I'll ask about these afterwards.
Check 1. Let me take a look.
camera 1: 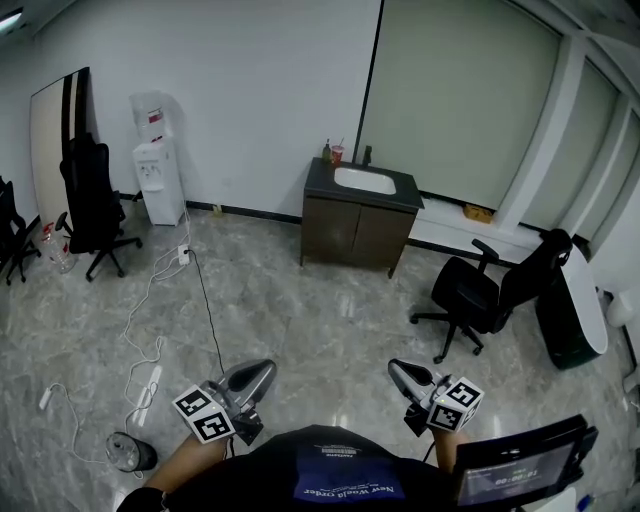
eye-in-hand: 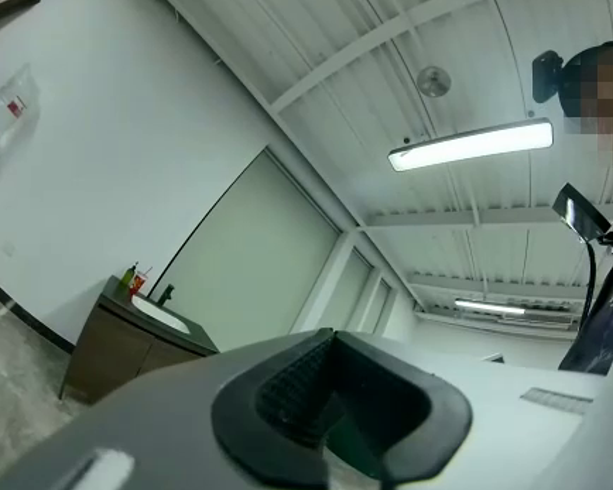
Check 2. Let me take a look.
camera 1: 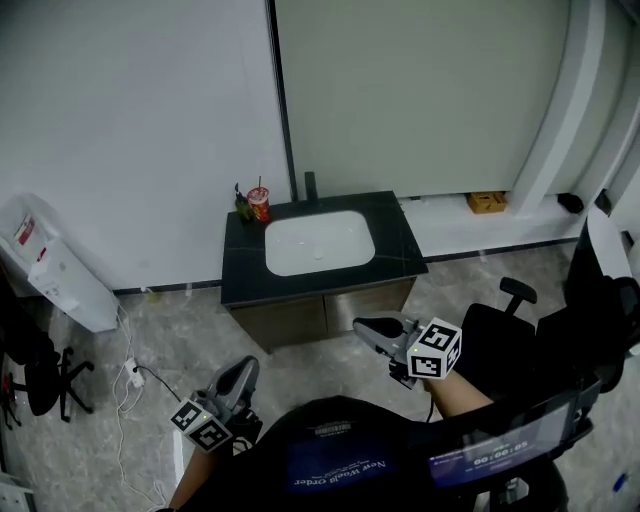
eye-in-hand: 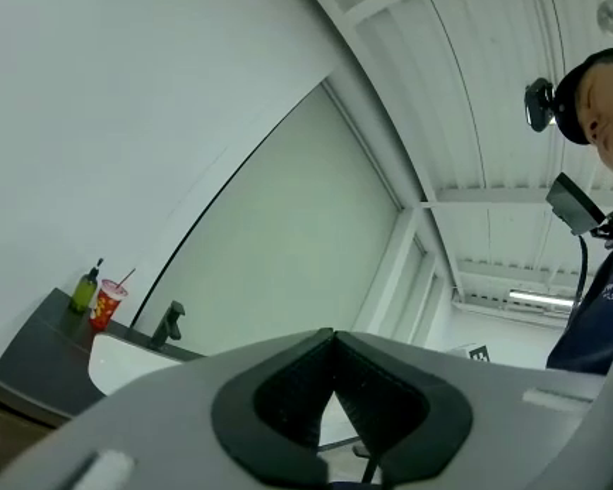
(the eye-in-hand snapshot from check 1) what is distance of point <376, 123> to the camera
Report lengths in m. 1.62
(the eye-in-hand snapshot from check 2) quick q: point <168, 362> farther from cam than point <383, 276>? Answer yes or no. No.
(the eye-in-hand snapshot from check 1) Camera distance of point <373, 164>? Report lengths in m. 2.03
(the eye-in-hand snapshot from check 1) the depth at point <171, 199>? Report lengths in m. 1.51
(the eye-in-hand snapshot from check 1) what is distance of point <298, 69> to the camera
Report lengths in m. 1.51
